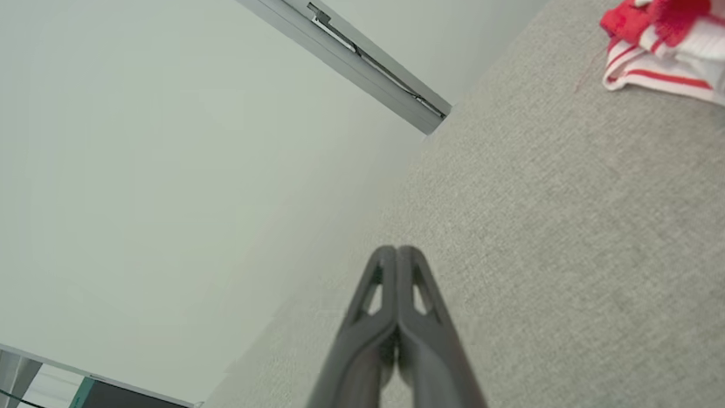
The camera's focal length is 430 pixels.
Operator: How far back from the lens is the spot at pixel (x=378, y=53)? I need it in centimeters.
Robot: 64.8
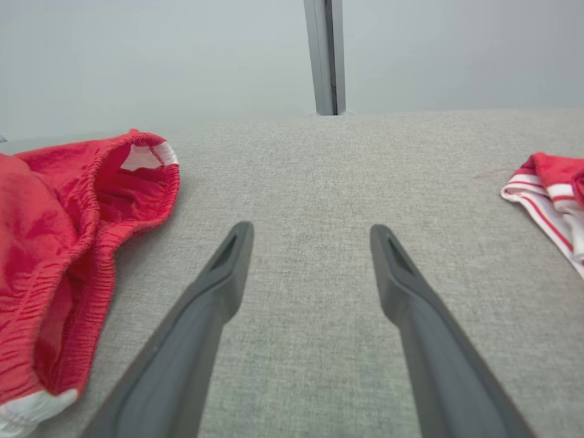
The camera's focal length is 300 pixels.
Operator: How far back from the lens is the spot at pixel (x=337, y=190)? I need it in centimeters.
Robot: 21.7
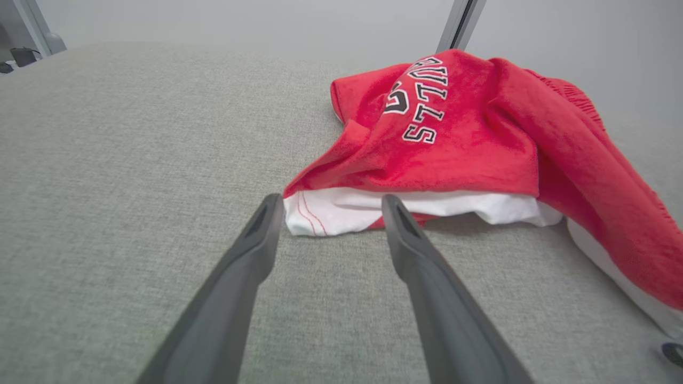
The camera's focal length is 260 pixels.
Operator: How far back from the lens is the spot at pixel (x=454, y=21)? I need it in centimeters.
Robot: 58.2
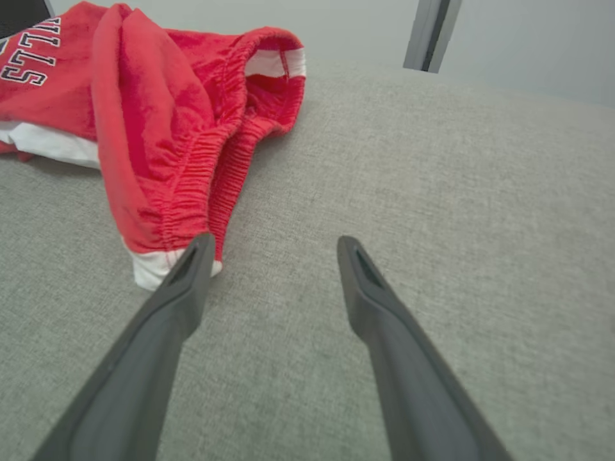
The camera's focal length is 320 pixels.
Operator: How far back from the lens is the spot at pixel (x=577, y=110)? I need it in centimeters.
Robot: 28.1
